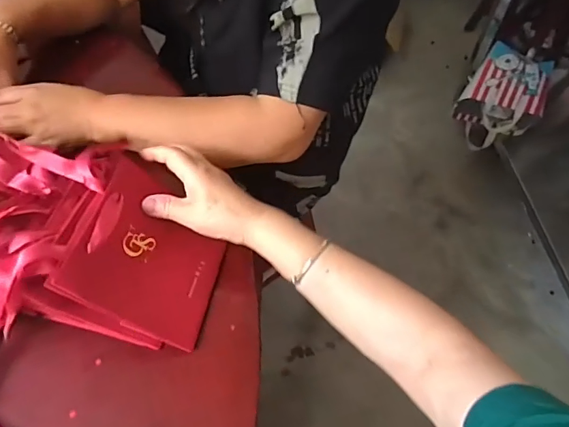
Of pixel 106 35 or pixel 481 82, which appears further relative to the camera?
pixel 481 82

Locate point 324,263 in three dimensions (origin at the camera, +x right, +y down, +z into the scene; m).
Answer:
(0.037, 0.045, 0.398)

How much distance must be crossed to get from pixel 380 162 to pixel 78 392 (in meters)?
1.540

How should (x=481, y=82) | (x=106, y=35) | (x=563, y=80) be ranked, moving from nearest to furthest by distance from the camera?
(x=106, y=35) → (x=481, y=82) → (x=563, y=80)

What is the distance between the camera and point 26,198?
429 millimetres

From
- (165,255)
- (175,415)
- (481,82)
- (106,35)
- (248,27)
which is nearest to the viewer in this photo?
(175,415)

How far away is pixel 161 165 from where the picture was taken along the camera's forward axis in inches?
17.81

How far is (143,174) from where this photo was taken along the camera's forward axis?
436mm

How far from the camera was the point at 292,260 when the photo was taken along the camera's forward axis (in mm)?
408

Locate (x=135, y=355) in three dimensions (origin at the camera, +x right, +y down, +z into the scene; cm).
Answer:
(-13.8, 13.2, 41.6)

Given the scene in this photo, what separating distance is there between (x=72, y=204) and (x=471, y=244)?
4.504 ft

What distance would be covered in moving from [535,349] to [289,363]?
808mm

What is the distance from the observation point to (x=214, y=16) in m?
0.614

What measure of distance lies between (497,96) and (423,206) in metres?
0.501

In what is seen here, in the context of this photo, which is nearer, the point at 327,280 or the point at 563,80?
the point at 327,280

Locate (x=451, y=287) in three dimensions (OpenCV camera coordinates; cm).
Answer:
(60.9, 27.0, 157.9)

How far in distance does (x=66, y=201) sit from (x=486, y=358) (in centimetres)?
39.2

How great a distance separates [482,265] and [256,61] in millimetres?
1252

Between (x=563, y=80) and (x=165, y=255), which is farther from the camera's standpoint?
(x=563, y=80)

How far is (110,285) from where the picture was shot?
0.387 metres

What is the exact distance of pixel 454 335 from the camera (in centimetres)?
35.0

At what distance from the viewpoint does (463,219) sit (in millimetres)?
1681

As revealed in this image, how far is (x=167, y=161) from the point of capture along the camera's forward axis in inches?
17.34
